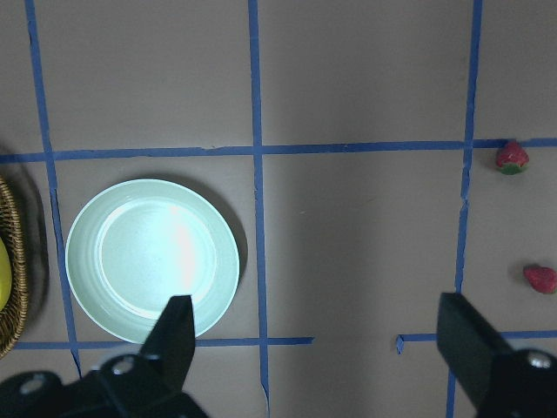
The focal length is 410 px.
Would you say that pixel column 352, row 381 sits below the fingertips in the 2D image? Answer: yes
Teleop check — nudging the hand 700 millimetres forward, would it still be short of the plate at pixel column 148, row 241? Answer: no
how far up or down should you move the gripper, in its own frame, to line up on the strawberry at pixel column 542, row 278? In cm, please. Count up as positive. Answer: -10.5
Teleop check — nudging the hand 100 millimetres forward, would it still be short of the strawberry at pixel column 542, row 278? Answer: yes
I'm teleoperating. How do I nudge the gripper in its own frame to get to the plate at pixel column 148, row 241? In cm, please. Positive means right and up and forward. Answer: [-17.9, -6.6, 30.5]
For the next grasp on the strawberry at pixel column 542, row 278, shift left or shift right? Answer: right
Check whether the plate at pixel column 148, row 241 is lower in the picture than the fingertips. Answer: no
